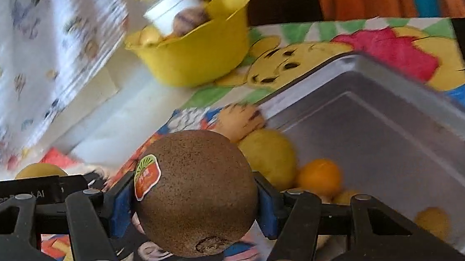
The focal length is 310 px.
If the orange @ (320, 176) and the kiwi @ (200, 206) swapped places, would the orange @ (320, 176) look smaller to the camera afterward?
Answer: no
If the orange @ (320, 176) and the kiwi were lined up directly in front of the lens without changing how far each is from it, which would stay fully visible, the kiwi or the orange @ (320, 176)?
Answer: the kiwi
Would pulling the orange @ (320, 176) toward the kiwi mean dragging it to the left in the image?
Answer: yes
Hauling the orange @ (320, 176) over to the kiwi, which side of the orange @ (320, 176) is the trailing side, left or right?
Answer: right
